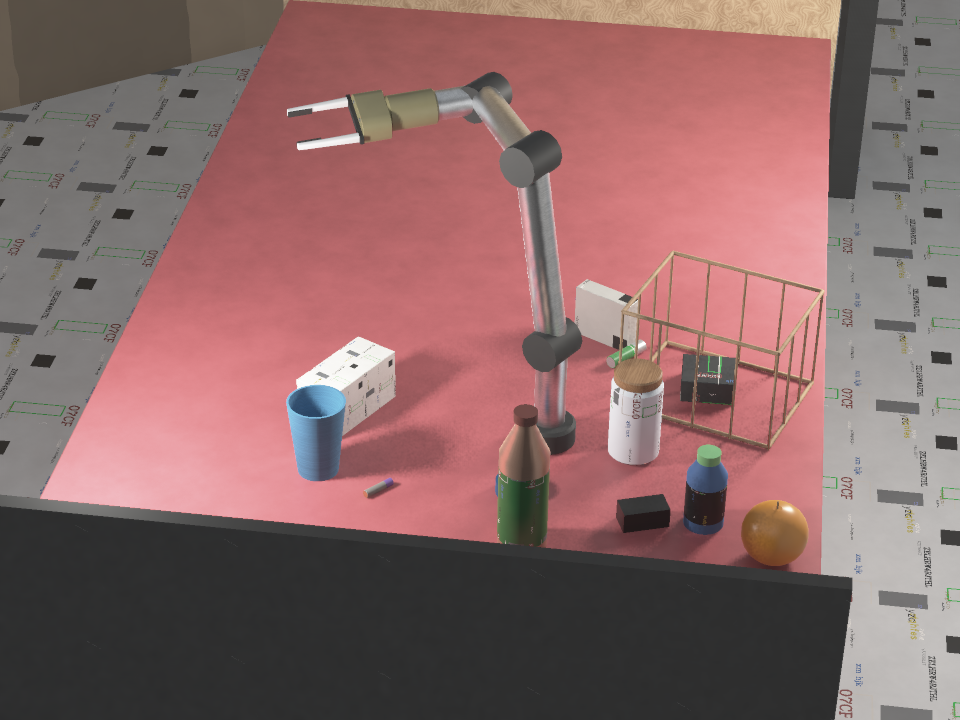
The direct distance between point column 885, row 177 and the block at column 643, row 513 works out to 2.35 metres.
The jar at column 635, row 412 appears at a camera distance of 2.93 metres.
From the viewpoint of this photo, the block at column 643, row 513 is 2.85 metres away.
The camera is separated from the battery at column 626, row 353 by 3.18 metres.
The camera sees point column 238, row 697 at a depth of 2.55 metres.
